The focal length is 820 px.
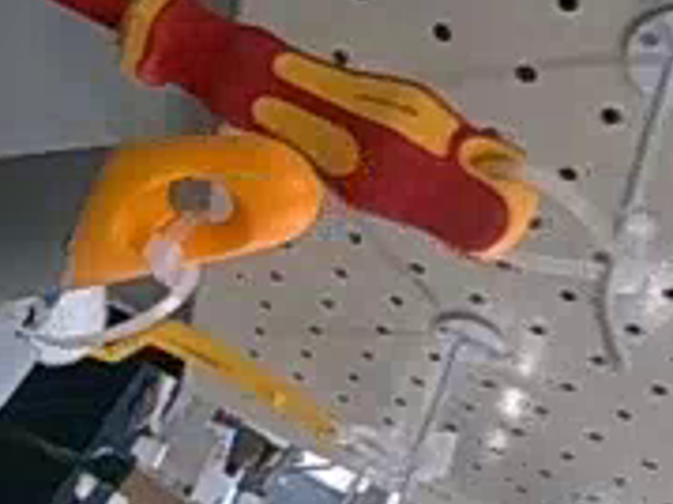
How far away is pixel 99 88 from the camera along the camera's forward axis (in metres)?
0.40

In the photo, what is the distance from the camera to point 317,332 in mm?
423

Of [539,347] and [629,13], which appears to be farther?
[539,347]

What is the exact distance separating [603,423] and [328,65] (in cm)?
26.1

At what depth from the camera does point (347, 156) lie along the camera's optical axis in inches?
6.91

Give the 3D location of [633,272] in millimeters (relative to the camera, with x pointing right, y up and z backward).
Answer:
(68, -5, -185)

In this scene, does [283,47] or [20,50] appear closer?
[283,47]

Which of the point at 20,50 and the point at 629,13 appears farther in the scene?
the point at 20,50

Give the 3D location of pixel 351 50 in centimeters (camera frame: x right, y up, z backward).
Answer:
(0.5, 6.7, -27.5)

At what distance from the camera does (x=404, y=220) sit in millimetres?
181

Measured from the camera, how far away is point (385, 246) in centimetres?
34.6

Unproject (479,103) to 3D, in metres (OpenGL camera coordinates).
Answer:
(0.047, 0.049, -0.268)

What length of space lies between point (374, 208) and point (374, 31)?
106mm

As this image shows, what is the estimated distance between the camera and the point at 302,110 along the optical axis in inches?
6.99

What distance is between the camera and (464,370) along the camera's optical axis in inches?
15.38

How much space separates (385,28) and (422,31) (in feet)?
0.04

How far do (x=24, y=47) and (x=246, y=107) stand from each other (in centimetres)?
26.3

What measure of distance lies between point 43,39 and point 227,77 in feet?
0.80

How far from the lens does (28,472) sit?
155.0 cm

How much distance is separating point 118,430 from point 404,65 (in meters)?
1.64

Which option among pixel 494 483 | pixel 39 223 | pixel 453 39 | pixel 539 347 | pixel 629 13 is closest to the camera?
pixel 39 223

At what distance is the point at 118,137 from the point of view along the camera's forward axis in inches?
16.65

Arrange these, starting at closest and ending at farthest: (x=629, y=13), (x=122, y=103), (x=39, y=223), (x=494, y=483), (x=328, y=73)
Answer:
(x=39, y=223) → (x=328, y=73) → (x=629, y=13) → (x=122, y=103) → (x=494, y=483)
